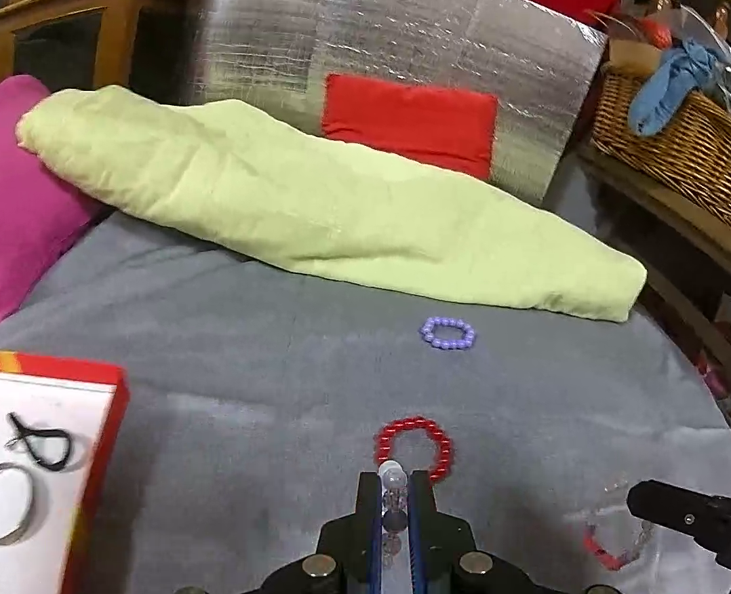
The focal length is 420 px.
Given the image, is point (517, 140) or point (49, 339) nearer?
point (49, 339)

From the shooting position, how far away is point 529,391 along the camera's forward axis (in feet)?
1.271

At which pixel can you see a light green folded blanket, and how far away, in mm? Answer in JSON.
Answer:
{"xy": [321, 203], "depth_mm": 465}

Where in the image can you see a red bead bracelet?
(413, 451)

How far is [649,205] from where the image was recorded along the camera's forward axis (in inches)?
28.27

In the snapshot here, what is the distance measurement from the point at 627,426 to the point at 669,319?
0.717m

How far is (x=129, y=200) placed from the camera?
0.412 metres

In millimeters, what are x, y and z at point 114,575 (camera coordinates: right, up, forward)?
(-150, -149, 167)

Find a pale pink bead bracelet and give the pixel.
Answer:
(392,508)

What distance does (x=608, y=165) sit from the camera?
83.6 centimetres

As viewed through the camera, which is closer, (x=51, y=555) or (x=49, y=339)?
(x=51, y=555)

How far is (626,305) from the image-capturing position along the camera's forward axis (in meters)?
0.562

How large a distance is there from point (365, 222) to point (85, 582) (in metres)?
0.436

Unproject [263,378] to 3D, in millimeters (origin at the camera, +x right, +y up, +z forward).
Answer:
(-85, -65, 334)

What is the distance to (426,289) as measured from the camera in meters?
0.501

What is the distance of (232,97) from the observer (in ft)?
3.049

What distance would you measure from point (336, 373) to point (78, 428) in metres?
0.219

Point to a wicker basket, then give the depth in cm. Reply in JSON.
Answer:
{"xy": [680, 142], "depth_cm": 58.8}

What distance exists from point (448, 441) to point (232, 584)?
194 mm

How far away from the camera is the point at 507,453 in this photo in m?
0.310

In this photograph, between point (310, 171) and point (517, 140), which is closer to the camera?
point (310, 171)

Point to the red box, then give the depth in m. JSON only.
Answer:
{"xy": [89, 472], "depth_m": 0.193}

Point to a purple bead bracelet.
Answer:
(447,333)
